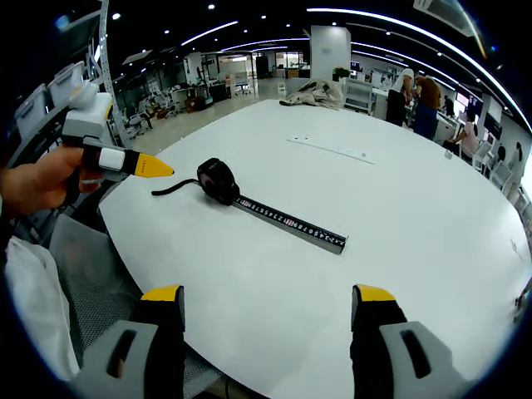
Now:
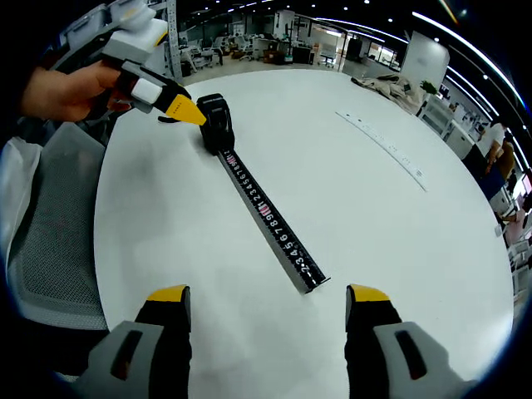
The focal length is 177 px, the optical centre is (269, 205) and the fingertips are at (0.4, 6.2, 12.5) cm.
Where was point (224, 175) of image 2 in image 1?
[247, 215]
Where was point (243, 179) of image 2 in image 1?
[263, 211]
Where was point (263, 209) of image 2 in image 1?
[289, 222]
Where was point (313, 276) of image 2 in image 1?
[338, 241]
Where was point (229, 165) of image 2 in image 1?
[247, 207]
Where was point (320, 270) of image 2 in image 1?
[341, 236]
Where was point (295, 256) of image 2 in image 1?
[323, 236]
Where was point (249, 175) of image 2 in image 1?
[265, 207]
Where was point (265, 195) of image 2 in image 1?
[285, 214]
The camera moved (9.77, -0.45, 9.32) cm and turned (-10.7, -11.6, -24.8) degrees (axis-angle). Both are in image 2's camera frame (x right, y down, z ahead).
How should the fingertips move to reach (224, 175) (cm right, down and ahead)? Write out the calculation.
Same point in image 1: (247, 215)
Lens distortion: small
Without the rotation = (247, 215) rotated by (10.7, 11.6, 24.8) degrees = (287, 180)
Shift in x = 287 - 224 = 63 px
Pixels from centre = 287 - 269 = 18 px
Depth = (focal length × move right - pixels from centre × move ahead) / shift = (177 × 9.77 - 18 × 9.32) / 63 = (1729.29 - 167.76) / 63 = 1561.53 / 63 = 24.8 cm
Right of the camera ≈ -6.5 cm
Down from the camera ≈ -4.3 cm
From the fingertips = (right, down, depth) - fingertips = (-6.5, -4.3, 24.8) - (0.4, 6.2, 12.5) = (-6.9, -10.5, 12.3) cm
Between the fingers? no
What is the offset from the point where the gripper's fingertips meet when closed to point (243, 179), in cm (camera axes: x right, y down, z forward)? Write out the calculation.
Same point in image 1: (263, 211)
Lens distortion: small
Without the rotation = (263, 211) rotated by (10.7, 11.6, 24.8) degrees = (303, 183)
Shift in x = 303 - 243 = 60 px
Pixels from centre = 303 - 269 = 34 px
Depth = (focal length × move right - pixels from centre × move ahead) / shift = (177 × 9.77 - 34 × 9.32) / 60 = (1729.29 - 316.88) / 60 = 1412.41 / 60 = 23.5 cm
Right of the camera = (x - centre x) × depth / focal length = (243 - 269) × 23.5 / 177 = -3.5 cm
Down from the camera = (y - centre y) × depth / focal length = (179 - 205) × 23.5 / 177 = -3.5 cm
From the fingertips = (right, down, depth) - fingertips = (-3.5, -3.5, 23.5) - (0.4, 6.2, 12.5) = (-3.9, -9.7, 11.0) cm
Between the fingers? no
